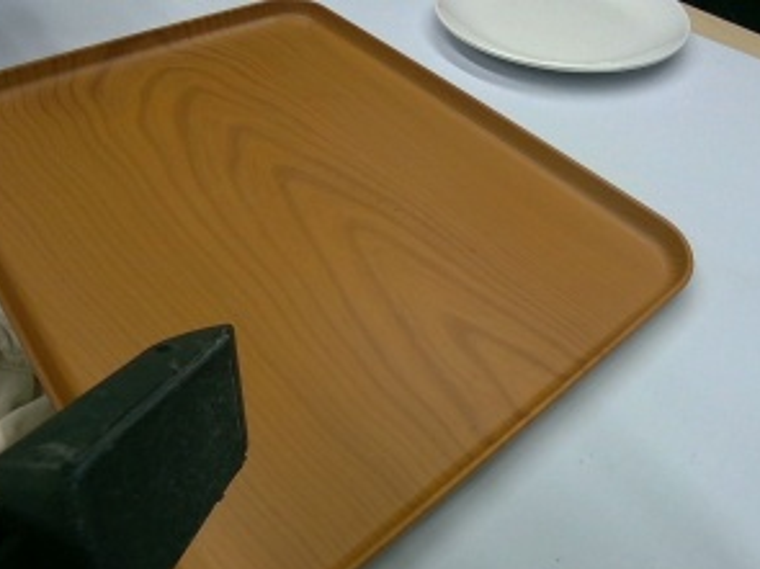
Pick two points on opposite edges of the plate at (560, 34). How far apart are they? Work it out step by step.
Physical size ≈ 17.5 cm
Edges: (457, 36), (686, 36)
Apparent size = 686 - 457 = 229 px
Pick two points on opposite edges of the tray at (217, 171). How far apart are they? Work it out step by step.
Physical size ≈ 26.7 cm
Edges: (47, 390), (523, 132)
Apparent size = √((523 - 47)² + (390 - 132)²) = 541 px
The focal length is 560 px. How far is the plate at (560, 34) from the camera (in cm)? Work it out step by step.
Distance = focal length × physical size / apparent size = 560 × 17.5 / 229 = 42.8 cm
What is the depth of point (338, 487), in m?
0.201
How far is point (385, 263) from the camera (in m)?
0.271
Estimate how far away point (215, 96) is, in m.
0.356
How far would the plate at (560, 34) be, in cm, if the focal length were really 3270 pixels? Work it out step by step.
Distance = focal length × physical size / apparent size = 3270 × 17.5 / 229 = 249.9 cm
